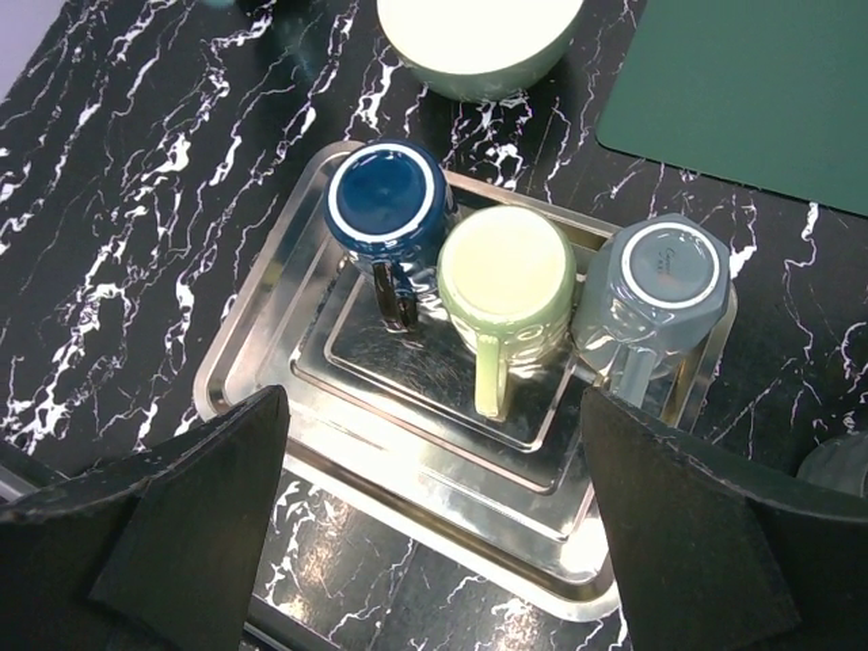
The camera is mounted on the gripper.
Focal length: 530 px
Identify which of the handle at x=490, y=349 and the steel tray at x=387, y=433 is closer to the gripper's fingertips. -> the handle
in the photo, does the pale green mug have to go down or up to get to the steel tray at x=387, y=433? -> down
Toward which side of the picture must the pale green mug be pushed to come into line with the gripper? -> left
